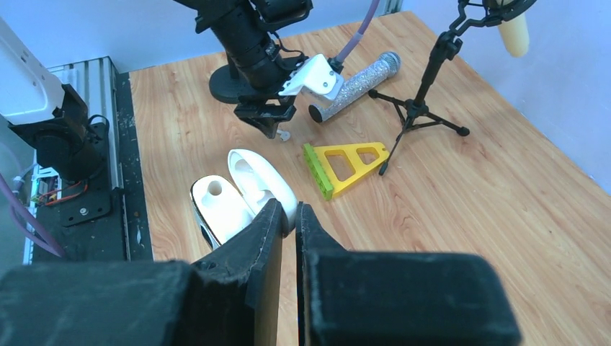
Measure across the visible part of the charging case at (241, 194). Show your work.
Actual size ≈ 4.5 cm
Edge pixels: (194, 207), (286, 183)
Size in pixels = √((286 − 194)² + (207 − 183)²) = 95 px
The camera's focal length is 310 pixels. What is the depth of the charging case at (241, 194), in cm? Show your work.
Distance from the camera = focal length × actual size ÷ size in pixels = 310 × 4.5 ÷ 95 = 14.7 cm
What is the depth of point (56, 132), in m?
0.399
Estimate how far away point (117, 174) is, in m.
0.511
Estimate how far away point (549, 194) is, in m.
0.500
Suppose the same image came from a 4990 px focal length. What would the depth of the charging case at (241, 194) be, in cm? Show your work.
Distance from the camera = focal length × actual size ÷ size in pixels = 4990 × 4.5 ÷ 95 = 236.4 cm
